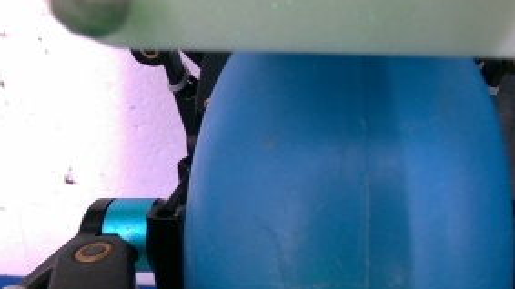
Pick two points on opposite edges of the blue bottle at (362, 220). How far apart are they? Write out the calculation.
True size: about 5.8 cm
Opposite edges: (186, 220), (512, 220)
Size in pixels = 512 - 186 = 326 px
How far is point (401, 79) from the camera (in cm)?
6.6
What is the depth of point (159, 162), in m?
0.282
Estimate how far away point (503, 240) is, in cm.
6.7
